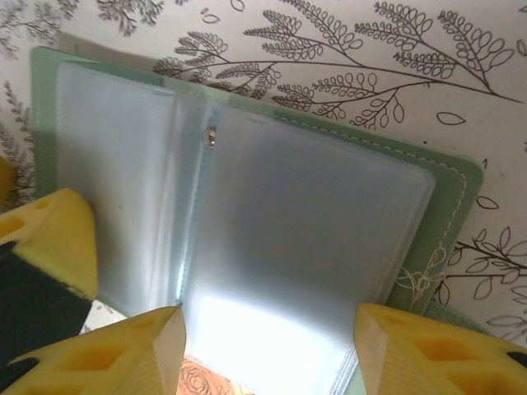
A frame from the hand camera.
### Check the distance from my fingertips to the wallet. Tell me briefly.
It's 3.0 cm.

